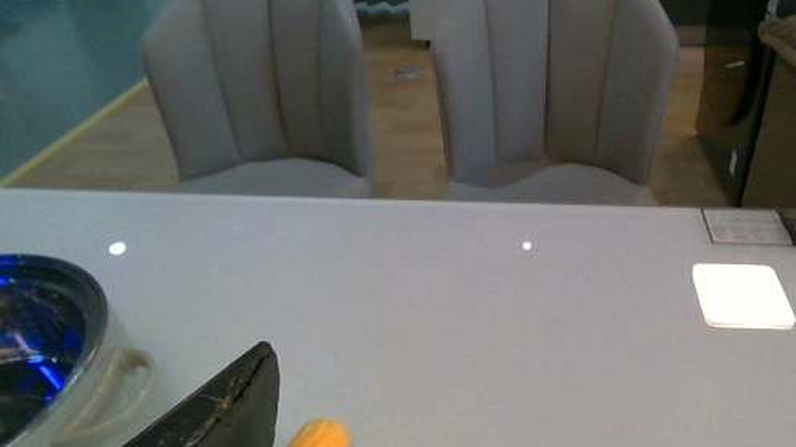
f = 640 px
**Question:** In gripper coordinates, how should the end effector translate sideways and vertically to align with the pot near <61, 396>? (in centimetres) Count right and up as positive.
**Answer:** [-25.3, -19.7]

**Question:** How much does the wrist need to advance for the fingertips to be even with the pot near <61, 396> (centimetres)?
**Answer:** 18.9

